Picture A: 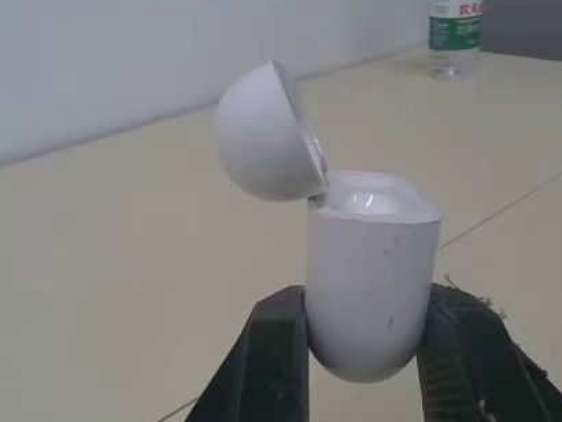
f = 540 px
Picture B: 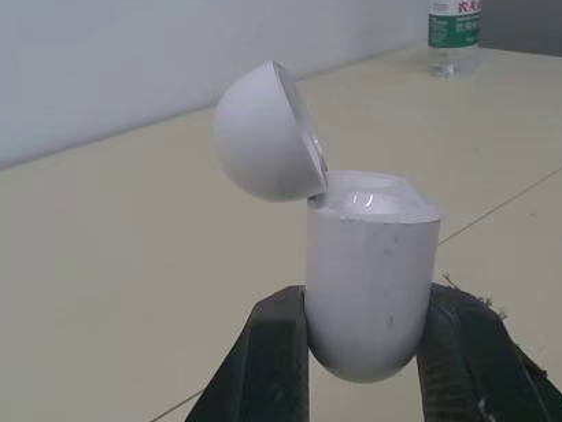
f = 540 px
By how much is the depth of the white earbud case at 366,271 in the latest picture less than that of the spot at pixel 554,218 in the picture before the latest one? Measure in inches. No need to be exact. 11
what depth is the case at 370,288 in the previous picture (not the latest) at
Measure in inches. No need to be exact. 3
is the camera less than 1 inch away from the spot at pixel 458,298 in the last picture Nope
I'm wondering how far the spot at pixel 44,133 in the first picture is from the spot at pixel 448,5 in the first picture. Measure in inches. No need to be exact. 19
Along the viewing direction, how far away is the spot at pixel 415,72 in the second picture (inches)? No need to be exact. 29
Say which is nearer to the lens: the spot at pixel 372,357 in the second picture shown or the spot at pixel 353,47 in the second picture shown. spot at pixel 372,357 in the second picture shown
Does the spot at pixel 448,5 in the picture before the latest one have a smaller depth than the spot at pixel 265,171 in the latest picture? Nope
